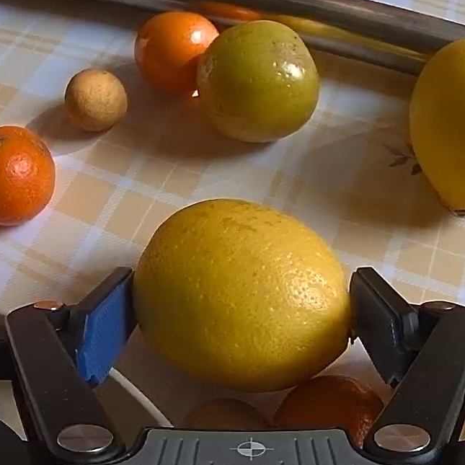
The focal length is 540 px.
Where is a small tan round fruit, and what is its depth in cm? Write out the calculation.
Pixel: (95, 94)
Endpoints: (77, 74), (112, 125)
Span in pixels = sqrt((112 - 77)^2 + (125 - 74)^2) = 62 px
True span ≈ 2.6 cm
Distance = focal length * true span / span in pixels = 540 * 2.6 / 62 = 22.6 cm
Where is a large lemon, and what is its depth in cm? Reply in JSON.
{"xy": [239, 293], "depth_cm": 11.3}
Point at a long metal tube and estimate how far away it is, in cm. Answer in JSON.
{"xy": [375, 32], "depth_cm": 22.1}
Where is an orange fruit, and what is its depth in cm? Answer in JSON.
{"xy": [7, 169], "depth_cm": 18.2}
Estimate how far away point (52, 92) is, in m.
0.24
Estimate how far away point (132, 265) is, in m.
0.19
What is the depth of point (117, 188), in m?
0.21
